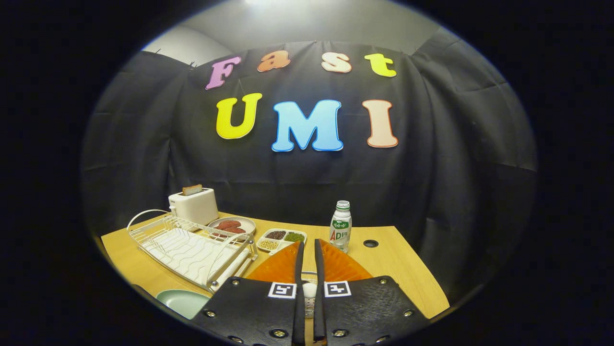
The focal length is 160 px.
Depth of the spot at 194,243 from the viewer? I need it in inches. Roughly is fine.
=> 15
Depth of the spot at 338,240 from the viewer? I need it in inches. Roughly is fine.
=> 16
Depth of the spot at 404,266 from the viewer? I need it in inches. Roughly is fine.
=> 13
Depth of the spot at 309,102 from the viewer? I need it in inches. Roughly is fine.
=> 28
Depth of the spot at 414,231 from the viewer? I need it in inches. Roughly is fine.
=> 27
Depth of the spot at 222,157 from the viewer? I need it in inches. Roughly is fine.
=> 31
